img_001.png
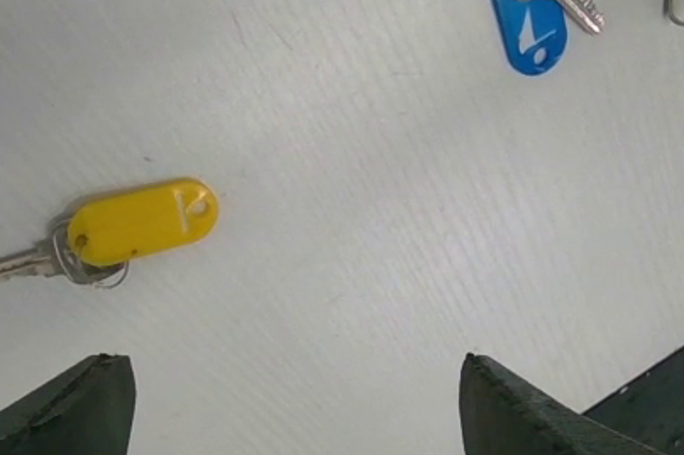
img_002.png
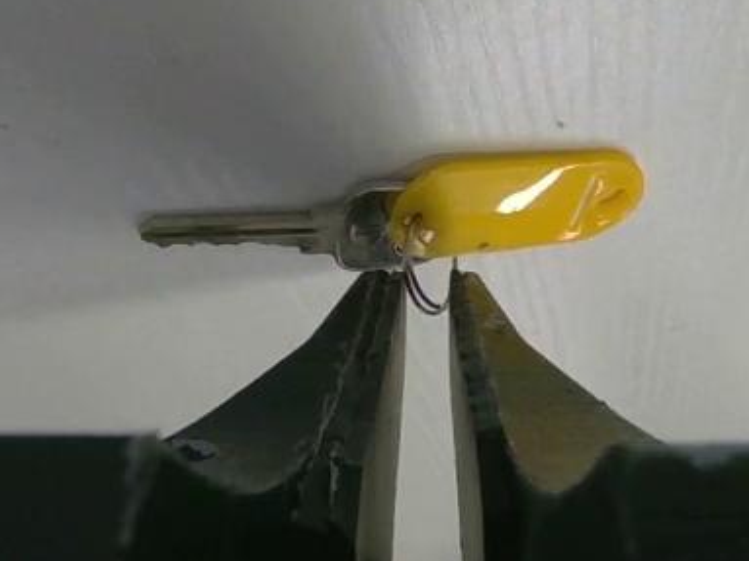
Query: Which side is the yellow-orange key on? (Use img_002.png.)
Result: Right.
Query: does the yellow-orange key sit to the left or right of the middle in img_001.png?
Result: Left.
